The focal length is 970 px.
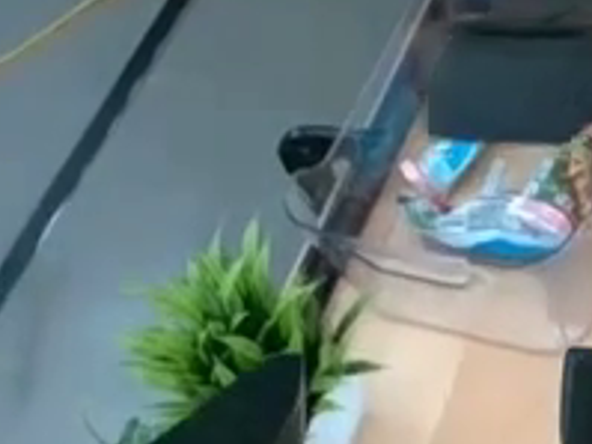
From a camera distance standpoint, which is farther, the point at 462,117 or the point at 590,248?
the point at 590,248

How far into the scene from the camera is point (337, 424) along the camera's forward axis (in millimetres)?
517

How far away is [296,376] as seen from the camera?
96mm

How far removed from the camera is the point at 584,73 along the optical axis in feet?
0.574

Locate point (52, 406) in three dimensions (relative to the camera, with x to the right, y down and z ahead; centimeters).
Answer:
(-45.2, 34.2, 179.4)

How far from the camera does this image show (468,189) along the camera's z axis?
627 millimetres

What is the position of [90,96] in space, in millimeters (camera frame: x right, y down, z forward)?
(-497, -303, 2352)

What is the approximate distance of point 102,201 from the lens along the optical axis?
82.72 inches

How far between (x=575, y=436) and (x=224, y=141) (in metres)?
1.981

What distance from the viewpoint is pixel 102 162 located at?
2.181 meters

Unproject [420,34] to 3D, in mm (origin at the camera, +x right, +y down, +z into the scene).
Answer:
(93, -138, 711)

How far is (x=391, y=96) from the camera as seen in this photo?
68.1 cm

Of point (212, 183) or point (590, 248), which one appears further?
point (212, 183)

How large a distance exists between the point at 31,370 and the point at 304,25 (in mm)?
968

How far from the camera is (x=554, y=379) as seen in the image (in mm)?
533

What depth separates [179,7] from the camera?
2.439 meters

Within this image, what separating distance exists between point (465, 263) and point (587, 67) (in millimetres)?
430

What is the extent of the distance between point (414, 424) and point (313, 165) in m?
0.214

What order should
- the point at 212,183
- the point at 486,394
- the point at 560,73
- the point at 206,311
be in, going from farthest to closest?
the point at 212,183
the point at 486,394
the point at 206,311
the point at 560,73

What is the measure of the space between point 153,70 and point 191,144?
1.049 feet

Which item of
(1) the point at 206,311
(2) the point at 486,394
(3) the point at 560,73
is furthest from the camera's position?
(2) the point at 486,394

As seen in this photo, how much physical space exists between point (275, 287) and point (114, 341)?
1.408m
